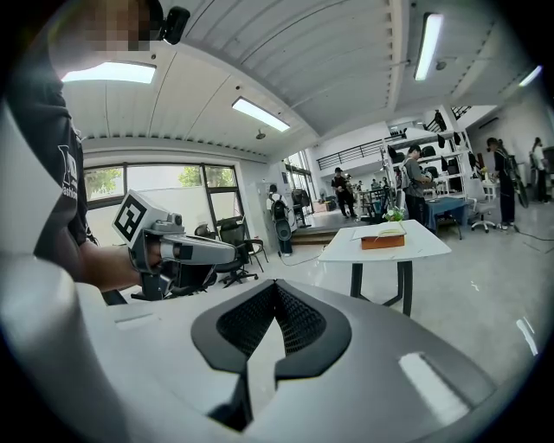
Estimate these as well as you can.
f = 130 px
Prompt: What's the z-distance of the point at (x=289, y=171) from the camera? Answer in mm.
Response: It's about 5133 millimeters away.

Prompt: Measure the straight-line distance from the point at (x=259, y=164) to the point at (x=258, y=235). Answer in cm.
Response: Best guess: 223.2 centimeters.

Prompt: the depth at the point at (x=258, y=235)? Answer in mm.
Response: The camera is 3421 millimeters from the point at (x=258, y=235).

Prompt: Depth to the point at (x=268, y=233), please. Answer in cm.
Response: About 328.9 centimeters.

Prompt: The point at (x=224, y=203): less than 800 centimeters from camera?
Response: Yes

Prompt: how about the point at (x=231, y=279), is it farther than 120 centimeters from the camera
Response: Yes

